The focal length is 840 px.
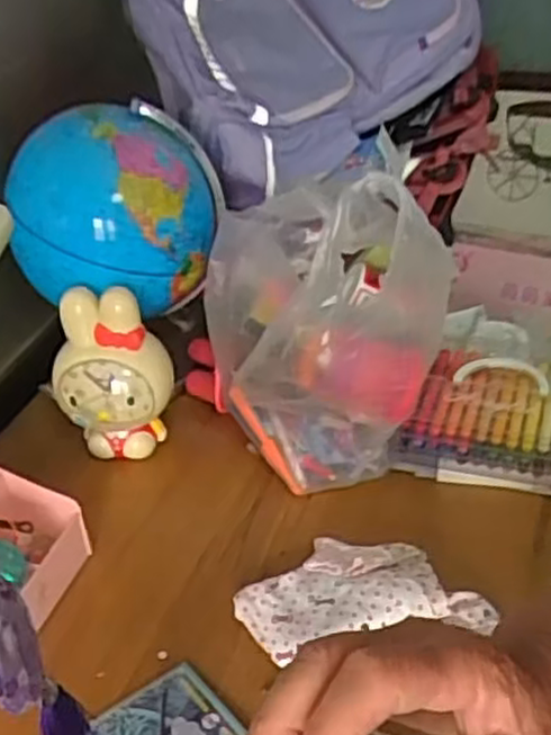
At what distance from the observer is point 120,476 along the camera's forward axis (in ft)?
3.142

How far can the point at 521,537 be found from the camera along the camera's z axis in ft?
2.693

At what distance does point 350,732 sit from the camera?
0.790 ft

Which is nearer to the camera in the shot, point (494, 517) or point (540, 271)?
point (494, 517)

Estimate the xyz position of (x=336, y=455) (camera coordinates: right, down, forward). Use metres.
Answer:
(0.065, 0.095, 0.883)

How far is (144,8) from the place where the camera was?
1.042 m

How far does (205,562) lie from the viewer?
81.6cm

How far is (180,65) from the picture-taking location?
1.015m

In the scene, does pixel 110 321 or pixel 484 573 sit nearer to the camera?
pixel 484 573

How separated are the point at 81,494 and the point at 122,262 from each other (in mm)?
261

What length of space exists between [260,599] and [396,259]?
1.085ft

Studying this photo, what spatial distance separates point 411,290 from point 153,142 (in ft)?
0.979

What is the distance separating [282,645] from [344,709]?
0.466 metres

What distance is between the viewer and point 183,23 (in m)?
1.045

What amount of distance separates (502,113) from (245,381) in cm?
65.3

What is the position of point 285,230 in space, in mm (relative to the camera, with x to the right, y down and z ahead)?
(10, -134, 901)

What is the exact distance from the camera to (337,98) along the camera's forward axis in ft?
3.539

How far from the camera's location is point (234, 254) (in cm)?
88.3

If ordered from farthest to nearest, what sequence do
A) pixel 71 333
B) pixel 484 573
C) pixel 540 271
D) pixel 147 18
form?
pixel 540 271 → pixel 147 18 → pixel 71 333 → pixel 484 573

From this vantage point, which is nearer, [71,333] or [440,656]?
[440,656]

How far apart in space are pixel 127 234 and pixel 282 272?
0.164m

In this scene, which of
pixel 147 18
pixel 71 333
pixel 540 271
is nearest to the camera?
pixel 71 333

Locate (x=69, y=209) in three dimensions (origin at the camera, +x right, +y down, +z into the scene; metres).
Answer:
(-0.205, -0.150, 0.887)
